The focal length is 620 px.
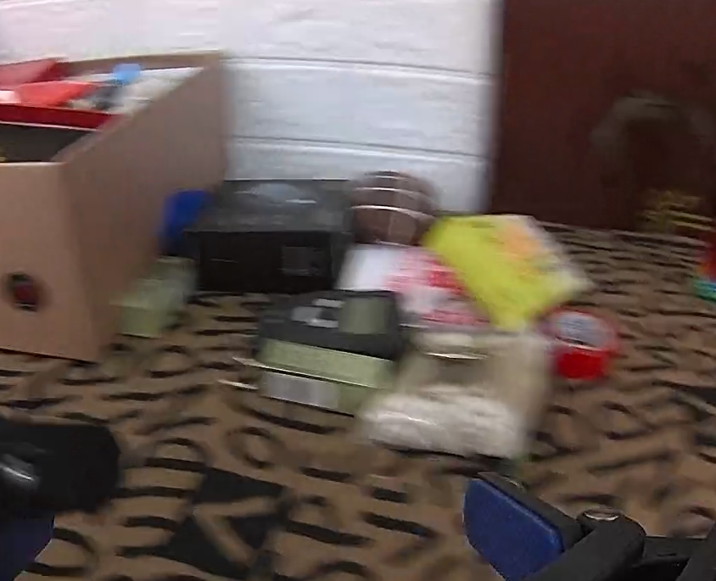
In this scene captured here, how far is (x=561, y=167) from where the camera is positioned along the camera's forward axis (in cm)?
53.5

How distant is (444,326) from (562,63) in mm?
287

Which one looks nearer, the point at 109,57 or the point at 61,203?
the point at 61,203

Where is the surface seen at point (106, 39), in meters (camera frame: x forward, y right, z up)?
(0.532, -0.228, 0.241)

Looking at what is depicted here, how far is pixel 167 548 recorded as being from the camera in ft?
0.77

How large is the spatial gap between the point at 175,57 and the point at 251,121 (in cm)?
9.3

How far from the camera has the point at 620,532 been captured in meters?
0.09

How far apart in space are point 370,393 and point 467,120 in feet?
1.06

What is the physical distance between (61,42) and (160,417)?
0.43 m

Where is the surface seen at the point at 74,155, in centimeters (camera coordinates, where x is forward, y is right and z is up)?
(28.7, -13.8, 6.9)

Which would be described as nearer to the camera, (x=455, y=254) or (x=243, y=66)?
(x=455, y=254)

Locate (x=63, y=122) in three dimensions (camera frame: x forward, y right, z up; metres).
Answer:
(0.365, -0.185, 0.110)

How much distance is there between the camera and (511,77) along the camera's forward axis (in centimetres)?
50.6

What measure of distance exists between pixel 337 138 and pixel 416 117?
7.4 cm

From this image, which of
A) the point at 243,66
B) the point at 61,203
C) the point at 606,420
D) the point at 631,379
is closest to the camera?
the point at 61,203

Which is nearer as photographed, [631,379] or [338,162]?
[631,379]

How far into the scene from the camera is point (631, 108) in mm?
450

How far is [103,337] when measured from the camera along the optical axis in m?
0.34

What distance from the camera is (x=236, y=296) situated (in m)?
0.41

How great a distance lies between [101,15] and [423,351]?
0.44m

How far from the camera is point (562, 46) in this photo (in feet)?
1.60

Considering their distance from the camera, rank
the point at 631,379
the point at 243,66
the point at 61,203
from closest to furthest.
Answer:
the point at 61,203, the point at 631,379, the point at 243,66

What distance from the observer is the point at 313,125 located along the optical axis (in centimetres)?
56.1
